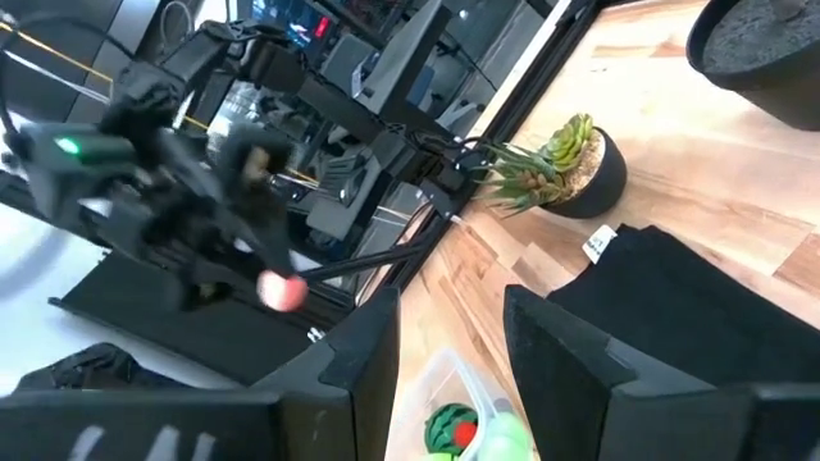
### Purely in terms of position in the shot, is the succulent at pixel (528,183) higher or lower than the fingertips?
Higher

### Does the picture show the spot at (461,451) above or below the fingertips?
Below

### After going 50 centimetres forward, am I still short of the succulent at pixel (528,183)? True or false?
False

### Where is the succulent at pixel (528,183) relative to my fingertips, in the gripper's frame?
Right by 10.3 centimetres, down by 5.0 centimetres and forward by 32.5 centimetres

